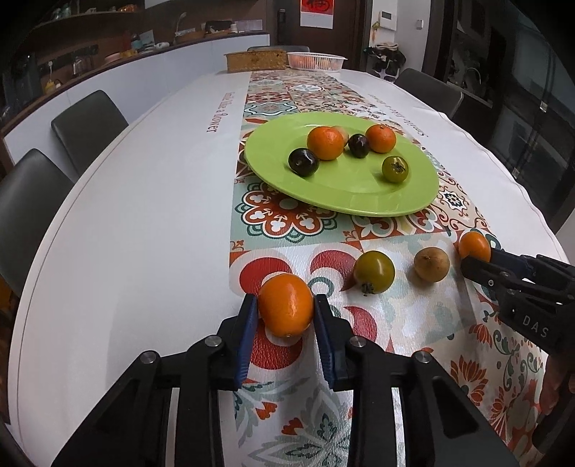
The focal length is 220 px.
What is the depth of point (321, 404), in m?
0.10
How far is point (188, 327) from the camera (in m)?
0.12
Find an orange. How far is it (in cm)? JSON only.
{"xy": [286, 309], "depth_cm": 10.7}
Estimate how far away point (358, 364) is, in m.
0.07
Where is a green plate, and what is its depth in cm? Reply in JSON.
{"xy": [345, 201], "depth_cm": 16.7}
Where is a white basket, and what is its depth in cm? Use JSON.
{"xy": [316, 60], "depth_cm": 68.9}
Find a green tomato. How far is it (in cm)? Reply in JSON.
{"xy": [374, 272], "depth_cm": 12.5}
